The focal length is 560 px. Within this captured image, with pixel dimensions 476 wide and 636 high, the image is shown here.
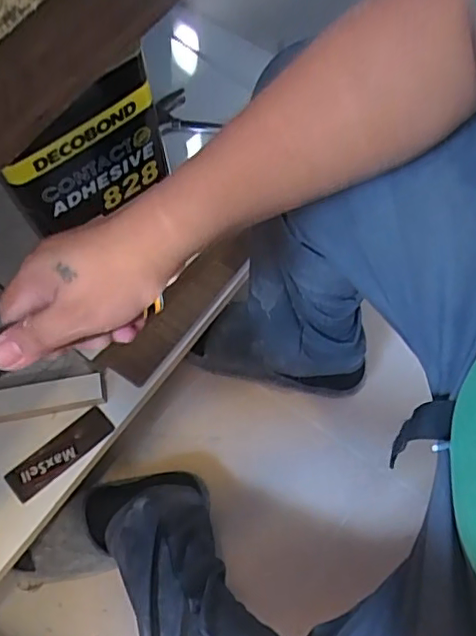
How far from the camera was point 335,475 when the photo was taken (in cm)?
77.9

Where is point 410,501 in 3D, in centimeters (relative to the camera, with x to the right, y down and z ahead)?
(24.0, 25.5, 74.9)

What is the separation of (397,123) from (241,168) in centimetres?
9.9

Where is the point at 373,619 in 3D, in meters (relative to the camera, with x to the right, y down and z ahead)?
(0.115, 0.256, 0.447)

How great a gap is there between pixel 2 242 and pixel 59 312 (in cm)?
44.7

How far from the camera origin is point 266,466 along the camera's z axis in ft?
2.613

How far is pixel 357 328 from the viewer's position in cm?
71.2

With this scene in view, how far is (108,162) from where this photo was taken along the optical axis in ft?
1.958

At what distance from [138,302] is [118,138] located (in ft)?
0.965

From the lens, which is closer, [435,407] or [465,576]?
[465,576]

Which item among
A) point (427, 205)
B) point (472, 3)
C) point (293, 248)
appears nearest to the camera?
point (472, 3)

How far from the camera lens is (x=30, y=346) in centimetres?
34.5

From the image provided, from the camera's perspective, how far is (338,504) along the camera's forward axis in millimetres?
761

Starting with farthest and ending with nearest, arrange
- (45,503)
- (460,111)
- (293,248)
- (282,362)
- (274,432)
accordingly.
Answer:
(274,432) → (282,362) → (45,503) → (293,248) → (460,111)

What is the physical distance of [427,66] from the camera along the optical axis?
341mm

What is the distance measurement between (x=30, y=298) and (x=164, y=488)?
0.402 meters

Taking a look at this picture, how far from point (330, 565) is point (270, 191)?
56.4 centimetres

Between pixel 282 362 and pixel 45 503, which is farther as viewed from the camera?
pixel 282 362

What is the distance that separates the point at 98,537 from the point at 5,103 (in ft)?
1.711

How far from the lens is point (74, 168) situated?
22.64 inches

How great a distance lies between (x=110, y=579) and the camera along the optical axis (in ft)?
2.405

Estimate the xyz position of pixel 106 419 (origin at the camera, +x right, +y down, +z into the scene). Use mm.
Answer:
(-160, 125, 687)

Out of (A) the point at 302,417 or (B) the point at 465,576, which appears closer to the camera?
(B) the point at 465,576
